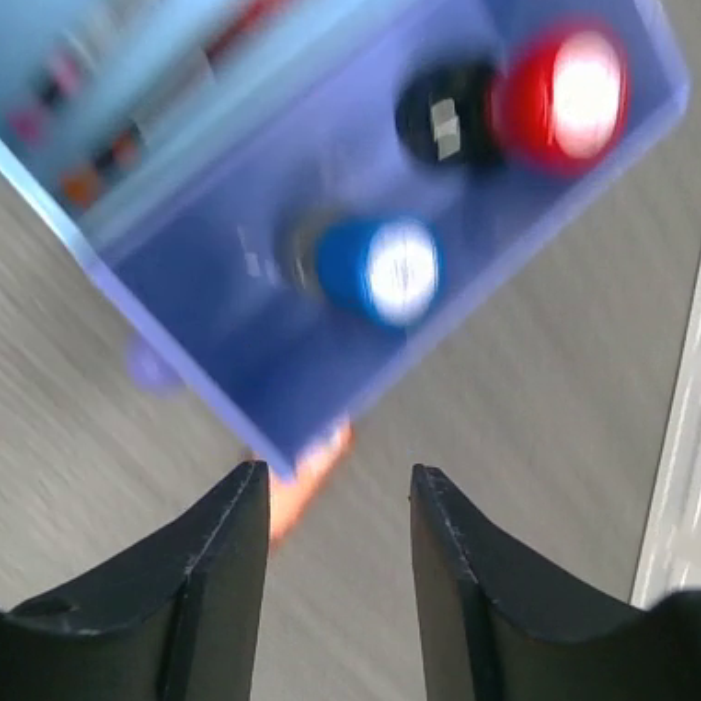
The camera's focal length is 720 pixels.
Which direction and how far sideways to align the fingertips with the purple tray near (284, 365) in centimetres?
Left: 1.9 cm
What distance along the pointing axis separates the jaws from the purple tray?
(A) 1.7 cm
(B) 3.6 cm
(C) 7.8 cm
(C) 7.8 cm
